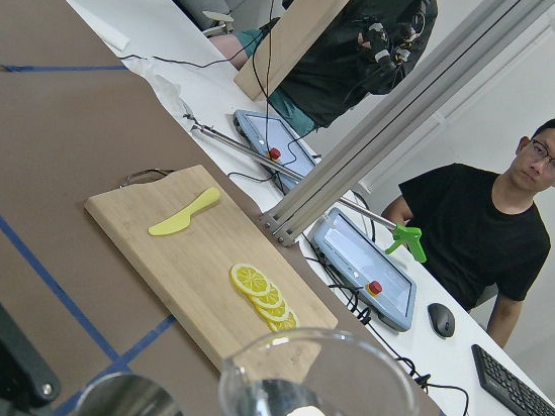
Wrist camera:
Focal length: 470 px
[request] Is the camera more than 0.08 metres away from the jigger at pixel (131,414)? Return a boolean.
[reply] true
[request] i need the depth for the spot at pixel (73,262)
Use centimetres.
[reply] approx. 49.2 centimetres
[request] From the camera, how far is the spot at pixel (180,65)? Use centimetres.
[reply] approx. 124.3 centimetres
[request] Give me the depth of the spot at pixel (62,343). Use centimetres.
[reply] approx. 42.6 centimetres
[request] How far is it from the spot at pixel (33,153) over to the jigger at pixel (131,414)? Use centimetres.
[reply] approx. 45.3 centimetres
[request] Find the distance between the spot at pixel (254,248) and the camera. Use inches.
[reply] approx. 27.3 inches
